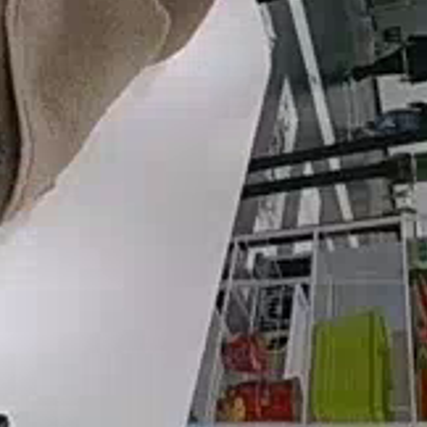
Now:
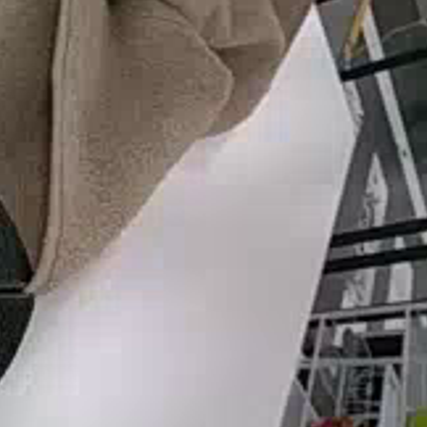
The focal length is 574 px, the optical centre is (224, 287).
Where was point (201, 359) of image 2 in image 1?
[145, 262]
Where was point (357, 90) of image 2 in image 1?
[270, 13]
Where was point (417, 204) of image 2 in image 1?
[325, 130]
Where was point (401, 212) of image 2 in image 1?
[310, 138]
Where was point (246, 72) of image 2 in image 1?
[181, 10]
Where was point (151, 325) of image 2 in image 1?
[105, 231]
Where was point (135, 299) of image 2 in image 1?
[91, 207]
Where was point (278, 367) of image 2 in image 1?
[207, 273]
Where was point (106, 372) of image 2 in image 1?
[72, 269]
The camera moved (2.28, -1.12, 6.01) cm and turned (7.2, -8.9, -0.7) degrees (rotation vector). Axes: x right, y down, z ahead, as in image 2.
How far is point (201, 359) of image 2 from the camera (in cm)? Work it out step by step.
Same point in image 1: (145, 262)
Lens distortion: small
Without the rotation = (145, 262) rotated by (-7.2, 8.9, 0.7) degrees = (235, 334)
Disparity in x = 235 - 201 = 34 px
Pixels from centre = 235 - 224 = 11 px
Depth = (focal length · move right - pixels from centre · move ahead) / disparity = (574 · 2.28 - 11 · 6.01) / 34 = (1308.72 - 66.11) / 34 = 1242.61 / 34 = 36.5 cm
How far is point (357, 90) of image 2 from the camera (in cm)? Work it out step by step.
Same point in image 1: (270, 13)
Lens distortion: small
Without the rotation = (270, 13) rotated by (-7.2, 8.9, 0.7) degrees = (360, 93)
Disparity in x = 360 - 357 = 3 px, too small to triangulate
Depth by eye ≈ 433.5 cm
